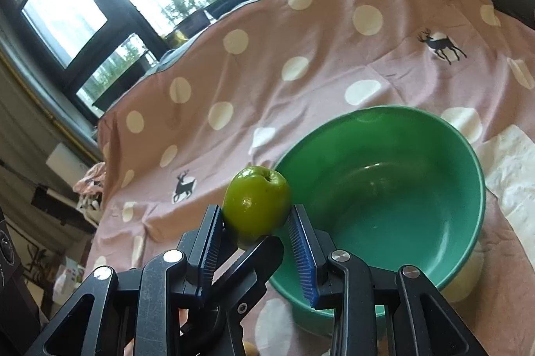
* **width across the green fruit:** 35 millimeters
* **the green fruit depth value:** 106 millimeters
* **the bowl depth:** 229 millimeters
